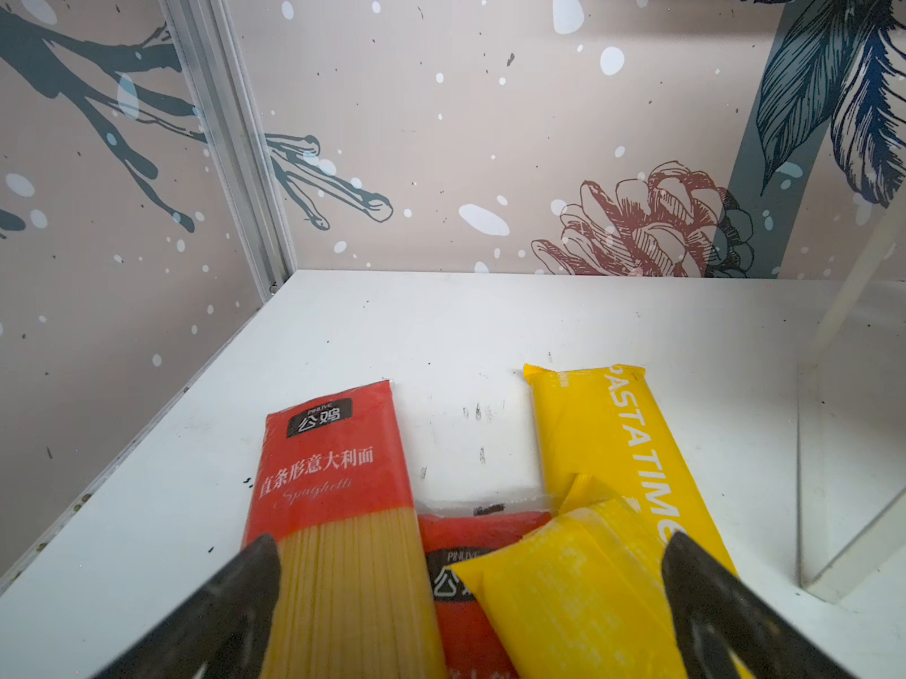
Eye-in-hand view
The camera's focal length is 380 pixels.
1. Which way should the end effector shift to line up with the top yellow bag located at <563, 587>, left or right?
Right
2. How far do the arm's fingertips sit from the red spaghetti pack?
Approximately 137 millimeters
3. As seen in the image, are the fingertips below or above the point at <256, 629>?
Above
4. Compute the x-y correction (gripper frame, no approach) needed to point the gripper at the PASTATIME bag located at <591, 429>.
Right by 80 millimeters / down by 71 millimeters
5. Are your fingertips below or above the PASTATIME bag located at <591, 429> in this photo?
Below
